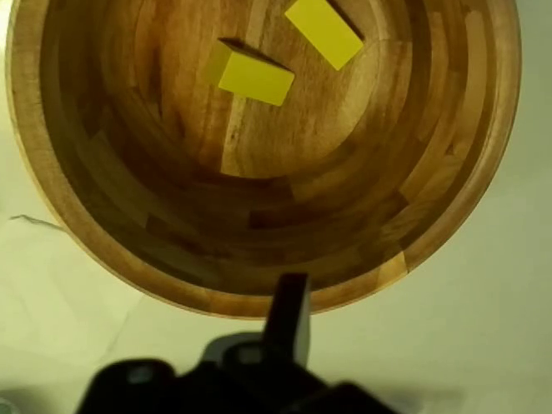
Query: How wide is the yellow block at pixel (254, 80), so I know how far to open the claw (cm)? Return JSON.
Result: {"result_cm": 3.0}
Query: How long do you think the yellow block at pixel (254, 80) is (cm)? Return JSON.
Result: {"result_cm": 6.4}
